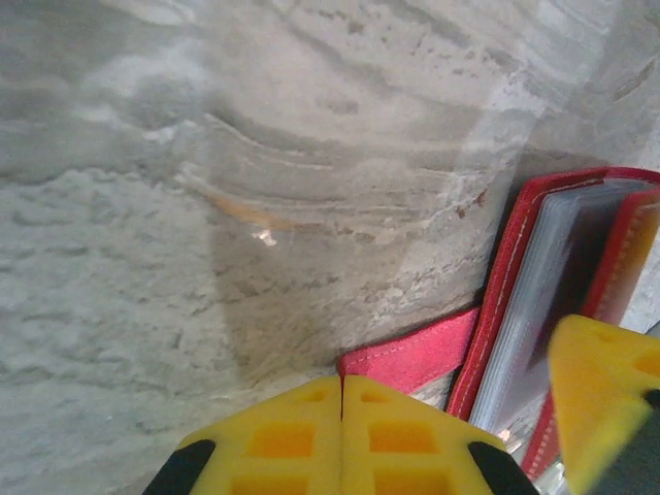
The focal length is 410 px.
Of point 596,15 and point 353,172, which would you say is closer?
point 353,172

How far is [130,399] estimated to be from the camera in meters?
0.07

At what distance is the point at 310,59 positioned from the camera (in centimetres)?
6.2

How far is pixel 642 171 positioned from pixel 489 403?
0.09 meters

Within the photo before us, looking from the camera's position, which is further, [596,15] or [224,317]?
[596,15]

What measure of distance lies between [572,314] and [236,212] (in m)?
0.11

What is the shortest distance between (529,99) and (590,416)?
7.5cm

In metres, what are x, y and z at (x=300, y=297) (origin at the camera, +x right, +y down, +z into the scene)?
(-0.007, 0.010, 0.081)

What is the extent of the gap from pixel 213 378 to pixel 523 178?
0.315 ft

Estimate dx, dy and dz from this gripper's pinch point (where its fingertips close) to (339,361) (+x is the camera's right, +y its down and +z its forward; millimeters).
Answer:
(0, -8, 4)

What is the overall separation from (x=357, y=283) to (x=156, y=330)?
4.2cm

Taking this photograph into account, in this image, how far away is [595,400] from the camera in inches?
3.37

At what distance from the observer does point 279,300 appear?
0.08m

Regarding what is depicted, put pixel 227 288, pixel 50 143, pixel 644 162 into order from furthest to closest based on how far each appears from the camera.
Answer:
pixel 644 162, pixel 227 288, pixel 50 143

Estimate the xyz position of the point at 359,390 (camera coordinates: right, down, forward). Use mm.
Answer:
(5, 29, 82)

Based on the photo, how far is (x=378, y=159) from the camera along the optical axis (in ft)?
0.26

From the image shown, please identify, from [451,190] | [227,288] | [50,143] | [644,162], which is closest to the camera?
[50,143]

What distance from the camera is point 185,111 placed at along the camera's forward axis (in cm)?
5.5

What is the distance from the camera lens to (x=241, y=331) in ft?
0.25

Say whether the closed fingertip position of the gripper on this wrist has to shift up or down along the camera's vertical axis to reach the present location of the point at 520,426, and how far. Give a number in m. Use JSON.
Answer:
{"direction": "down", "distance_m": 0.026}

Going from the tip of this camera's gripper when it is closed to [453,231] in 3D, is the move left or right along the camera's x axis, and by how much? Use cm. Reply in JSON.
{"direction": "right", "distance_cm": 2.9}

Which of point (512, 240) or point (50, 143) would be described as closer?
point (50, 143)

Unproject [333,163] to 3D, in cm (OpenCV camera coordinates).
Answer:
(0.0, -1.5, 7.3)

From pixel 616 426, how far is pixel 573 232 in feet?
0.15

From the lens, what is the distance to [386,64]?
7.1cm

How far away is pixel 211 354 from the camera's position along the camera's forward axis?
7.4 cm

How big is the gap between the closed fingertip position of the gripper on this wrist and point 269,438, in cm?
2.6
